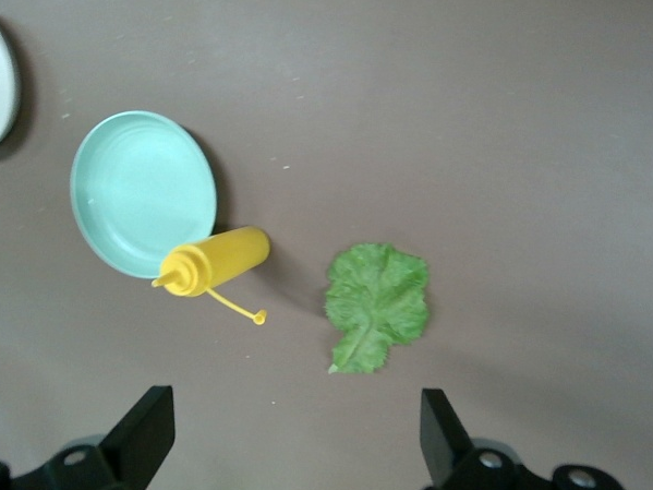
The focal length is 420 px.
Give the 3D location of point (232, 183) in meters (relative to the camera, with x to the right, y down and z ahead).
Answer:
(-0.110, -0.072, 0.497)

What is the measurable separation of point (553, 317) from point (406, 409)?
0.194 meters

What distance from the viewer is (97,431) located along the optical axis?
623 millimetres

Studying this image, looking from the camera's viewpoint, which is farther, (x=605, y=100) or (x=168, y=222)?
(x=168, y=222)

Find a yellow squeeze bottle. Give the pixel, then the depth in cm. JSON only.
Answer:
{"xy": [210, 260], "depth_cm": 37.6}

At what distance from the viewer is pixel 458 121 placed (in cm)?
42.3

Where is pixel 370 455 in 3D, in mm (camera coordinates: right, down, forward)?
(54, 259, 516)

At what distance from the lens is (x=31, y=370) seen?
2.083 feet

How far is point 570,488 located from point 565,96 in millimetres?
400

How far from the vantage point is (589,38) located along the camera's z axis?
0.383 m

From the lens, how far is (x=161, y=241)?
52.7 cm

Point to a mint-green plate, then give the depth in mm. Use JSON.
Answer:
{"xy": [141, 193], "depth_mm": 525}

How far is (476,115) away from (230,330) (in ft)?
1.242

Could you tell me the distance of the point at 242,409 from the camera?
55.2 centimetres

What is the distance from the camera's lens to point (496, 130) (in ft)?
1.363

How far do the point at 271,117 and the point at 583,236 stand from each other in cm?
34.7

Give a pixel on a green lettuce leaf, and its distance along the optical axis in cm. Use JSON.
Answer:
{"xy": [377, 306], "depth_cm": 46.8}

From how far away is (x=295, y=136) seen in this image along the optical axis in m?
0.468

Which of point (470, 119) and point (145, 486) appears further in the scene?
point (470, 119)

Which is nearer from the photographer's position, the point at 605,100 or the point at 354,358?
the point at 605,100
